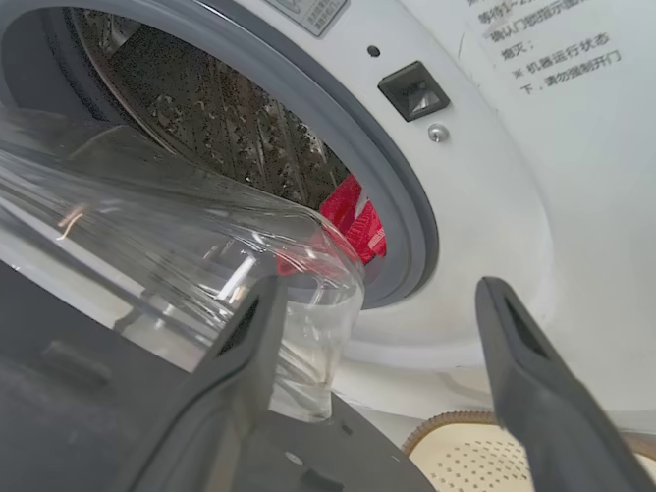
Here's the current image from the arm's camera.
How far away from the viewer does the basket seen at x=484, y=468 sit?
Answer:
Looks like 50 centimetres.
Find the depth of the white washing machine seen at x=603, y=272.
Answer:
Approximately 20 centimetres.
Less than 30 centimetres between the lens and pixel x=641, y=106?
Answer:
Yep.
